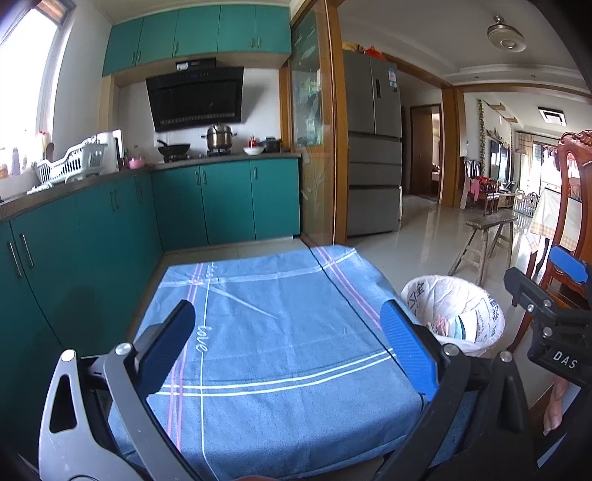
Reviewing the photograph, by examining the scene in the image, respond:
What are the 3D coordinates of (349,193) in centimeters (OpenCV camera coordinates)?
(54.7, -38.7, 191.2)

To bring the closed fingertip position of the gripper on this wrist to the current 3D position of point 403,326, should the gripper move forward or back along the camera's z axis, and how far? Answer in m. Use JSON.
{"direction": "back", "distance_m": 0.043}

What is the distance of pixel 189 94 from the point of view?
1.630 meters

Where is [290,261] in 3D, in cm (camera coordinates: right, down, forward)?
(1.0, 6.3, 62.1)

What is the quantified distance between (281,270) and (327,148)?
3.714ft

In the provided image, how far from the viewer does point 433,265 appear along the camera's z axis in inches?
59.70

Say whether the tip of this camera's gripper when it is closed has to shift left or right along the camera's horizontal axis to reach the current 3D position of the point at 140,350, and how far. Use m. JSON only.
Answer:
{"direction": "left", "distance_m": 0.056}

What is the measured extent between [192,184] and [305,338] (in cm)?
167.5

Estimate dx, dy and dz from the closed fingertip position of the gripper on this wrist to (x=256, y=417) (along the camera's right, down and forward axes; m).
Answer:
(-0.037, 0.184, 0.082)

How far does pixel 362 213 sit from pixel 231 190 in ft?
3.872

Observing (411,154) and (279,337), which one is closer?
(279,337)

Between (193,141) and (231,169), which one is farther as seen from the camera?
(193,141)

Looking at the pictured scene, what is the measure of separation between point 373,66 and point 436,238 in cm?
183.9

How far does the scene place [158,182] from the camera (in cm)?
159.6

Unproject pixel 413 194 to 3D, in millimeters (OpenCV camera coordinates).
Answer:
(2750, -958, 4349)

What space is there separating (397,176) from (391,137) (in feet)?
1.297

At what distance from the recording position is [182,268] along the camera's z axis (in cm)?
58.5

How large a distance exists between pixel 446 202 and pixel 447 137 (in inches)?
49.36

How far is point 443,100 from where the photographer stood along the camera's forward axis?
2901mm

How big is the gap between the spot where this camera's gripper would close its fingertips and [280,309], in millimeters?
313

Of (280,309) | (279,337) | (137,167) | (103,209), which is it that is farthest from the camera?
(137,167)

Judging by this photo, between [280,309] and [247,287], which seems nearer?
[280,309]

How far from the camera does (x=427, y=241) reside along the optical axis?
195.4 centimetres

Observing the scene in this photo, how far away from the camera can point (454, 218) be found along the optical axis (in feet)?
8.736

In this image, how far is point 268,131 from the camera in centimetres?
219.5

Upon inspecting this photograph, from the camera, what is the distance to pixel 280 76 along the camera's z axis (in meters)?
2.000

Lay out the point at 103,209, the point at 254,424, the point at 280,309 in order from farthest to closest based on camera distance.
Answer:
the point at 103,209 > the point at 280,309 > the point at 254,424
